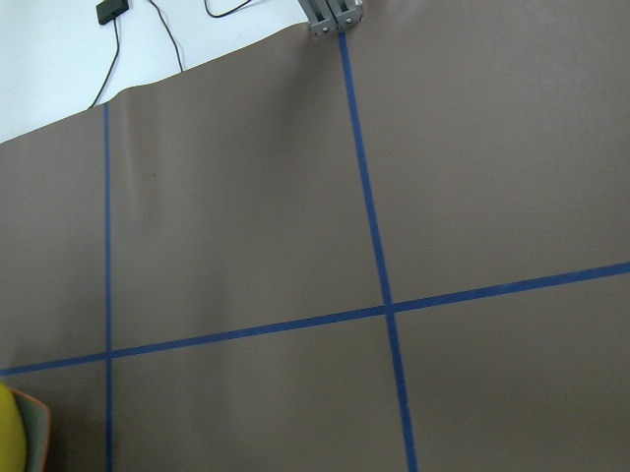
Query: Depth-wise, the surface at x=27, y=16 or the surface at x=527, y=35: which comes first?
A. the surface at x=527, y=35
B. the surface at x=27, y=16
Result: A. the surface at x=527, y=35
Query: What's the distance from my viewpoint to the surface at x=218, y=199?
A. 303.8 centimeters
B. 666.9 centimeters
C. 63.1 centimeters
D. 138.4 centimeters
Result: C. 63.1 centimeters
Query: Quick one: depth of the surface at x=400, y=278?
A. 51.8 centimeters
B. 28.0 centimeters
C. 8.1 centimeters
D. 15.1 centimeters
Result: A. 51.8 centimeters
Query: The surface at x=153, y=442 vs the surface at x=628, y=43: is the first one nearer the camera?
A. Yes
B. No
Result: B. No
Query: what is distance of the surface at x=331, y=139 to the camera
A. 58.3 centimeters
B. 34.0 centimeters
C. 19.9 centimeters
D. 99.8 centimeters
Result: A. 58.3 centimeters
